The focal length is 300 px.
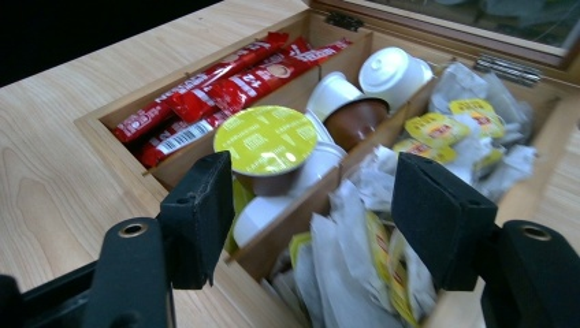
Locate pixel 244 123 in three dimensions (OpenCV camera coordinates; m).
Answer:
(-0.024, -0.022, 0.160)

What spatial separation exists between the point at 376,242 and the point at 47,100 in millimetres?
395

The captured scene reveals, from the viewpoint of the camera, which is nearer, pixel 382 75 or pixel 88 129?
pixel 88 129

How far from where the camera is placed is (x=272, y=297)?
112mm

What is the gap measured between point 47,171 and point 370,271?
0.949ft

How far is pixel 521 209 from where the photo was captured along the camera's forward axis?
0.416 feet

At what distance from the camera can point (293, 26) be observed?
0.274 meters

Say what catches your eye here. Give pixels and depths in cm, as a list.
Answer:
- yellow-topped capsule (266, 140): 15.0 cm

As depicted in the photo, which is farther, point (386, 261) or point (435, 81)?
point (435, 81)

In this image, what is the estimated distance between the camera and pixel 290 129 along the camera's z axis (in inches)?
6.15

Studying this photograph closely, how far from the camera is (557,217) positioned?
205 millimetres

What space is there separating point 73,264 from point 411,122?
0.246 meters

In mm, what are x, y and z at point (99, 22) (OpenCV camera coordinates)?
(-396, -294, 613)

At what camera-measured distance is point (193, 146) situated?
16.7 cm

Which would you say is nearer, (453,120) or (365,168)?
(365,168)

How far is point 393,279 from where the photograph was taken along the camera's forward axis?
0.117 metres

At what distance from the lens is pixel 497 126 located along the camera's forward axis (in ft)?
0.622

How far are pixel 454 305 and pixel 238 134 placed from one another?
0.385 ft
